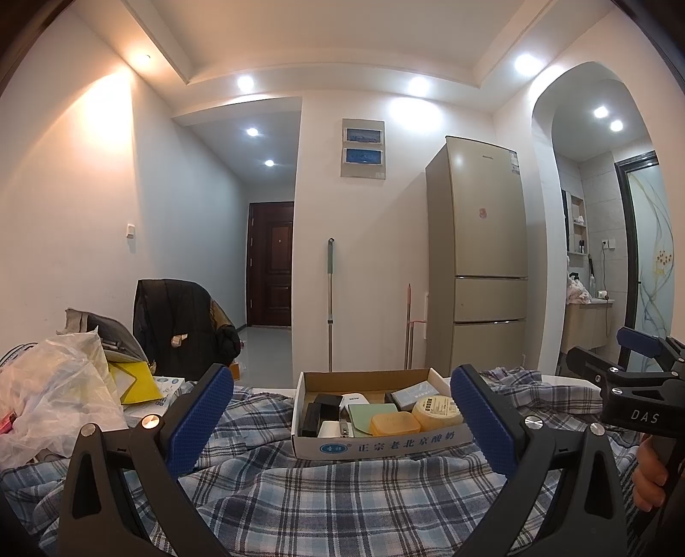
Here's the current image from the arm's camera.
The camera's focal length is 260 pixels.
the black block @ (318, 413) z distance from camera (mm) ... 325
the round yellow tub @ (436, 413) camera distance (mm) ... 294
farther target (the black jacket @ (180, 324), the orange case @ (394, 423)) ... black jacket
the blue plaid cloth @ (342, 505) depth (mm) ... 193
